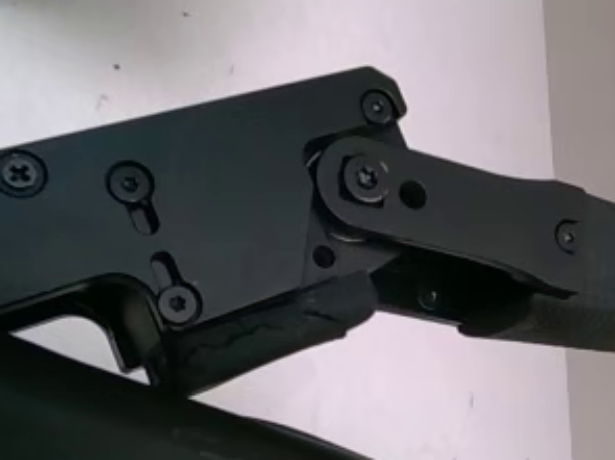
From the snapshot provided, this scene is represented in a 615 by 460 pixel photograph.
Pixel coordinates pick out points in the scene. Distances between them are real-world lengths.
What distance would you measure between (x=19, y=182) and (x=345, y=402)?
27.5 cm

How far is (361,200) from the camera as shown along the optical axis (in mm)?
86

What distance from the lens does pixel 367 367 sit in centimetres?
35.5

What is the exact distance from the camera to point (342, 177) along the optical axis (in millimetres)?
86

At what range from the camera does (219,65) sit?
341mm

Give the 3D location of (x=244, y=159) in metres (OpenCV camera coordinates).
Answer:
(-0.006, -0.007, 0.085)

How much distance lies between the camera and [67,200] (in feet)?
0.253

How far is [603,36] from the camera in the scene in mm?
684

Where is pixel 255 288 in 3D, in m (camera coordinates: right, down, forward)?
(-0.005, 0.006, 0.081)

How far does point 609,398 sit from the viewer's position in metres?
0.544

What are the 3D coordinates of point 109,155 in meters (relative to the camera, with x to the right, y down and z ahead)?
(-0.018, -0.007, 0.080)

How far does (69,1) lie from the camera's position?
11.34 inches

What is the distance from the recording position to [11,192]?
76mm
